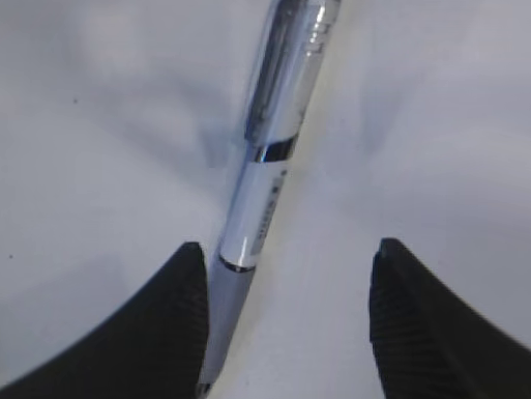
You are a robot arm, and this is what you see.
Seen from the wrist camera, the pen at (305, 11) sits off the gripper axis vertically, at 5.1 cm up.
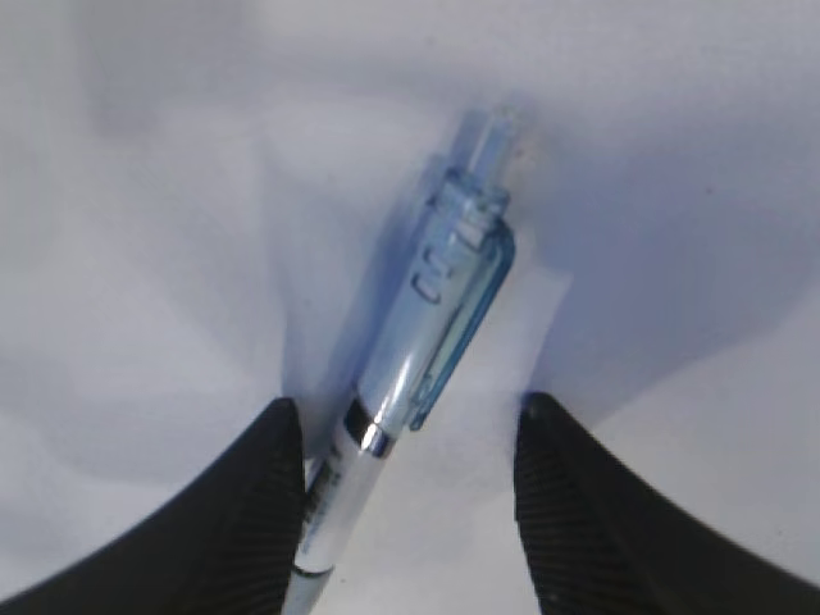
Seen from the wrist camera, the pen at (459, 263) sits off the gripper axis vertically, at 3.5 cm up.
